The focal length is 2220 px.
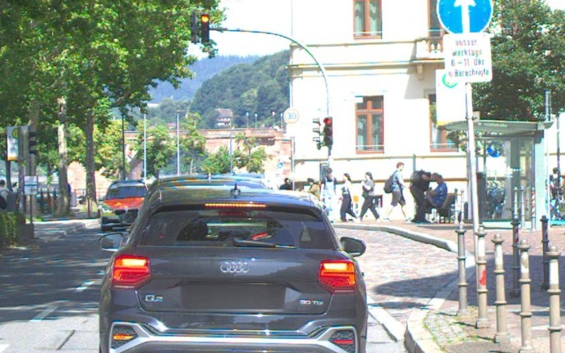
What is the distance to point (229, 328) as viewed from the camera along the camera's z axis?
45.4 feet

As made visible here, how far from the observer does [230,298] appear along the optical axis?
14.1 meters

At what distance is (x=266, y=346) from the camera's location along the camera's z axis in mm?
13907

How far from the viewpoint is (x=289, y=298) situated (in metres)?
13.9

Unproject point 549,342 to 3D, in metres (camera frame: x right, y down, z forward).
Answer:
(2.22, 1.38, 18.47)

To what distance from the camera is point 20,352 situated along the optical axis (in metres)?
19.8

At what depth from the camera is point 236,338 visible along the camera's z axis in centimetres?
1390

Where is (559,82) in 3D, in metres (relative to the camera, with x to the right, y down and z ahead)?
(6.86, -2.32, 55.22)

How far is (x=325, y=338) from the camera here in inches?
550

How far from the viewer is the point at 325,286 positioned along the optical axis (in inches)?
553

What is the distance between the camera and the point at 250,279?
1388 centimetres
